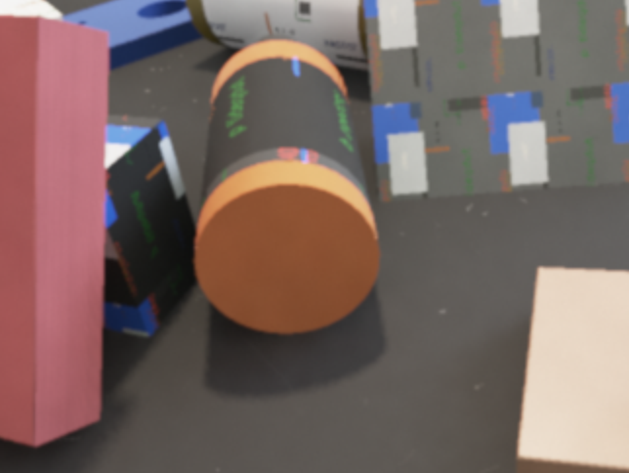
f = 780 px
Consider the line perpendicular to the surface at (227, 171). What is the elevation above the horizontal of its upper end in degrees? 60
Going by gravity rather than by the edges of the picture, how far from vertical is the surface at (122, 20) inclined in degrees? 90
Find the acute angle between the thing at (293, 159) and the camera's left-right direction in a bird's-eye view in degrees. 87
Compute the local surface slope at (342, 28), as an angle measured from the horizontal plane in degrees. 89
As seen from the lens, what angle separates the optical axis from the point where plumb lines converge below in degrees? 56
